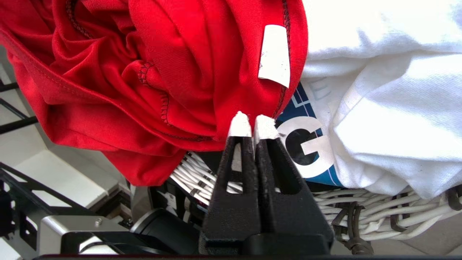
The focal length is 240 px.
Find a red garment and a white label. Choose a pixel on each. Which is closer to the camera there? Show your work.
Red garment: pixel (137, 68), depth ≈ 16.4 cm
White label: pixel (275, 65), depth ≈ 11.6 cm
Comparison: 11.6 < 16.4
Closer to the camera: white label
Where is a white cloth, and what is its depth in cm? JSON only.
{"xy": [382, 69], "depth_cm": 10.3}
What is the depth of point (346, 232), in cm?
19.1
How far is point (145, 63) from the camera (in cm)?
16.1
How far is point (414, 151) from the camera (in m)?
0.105
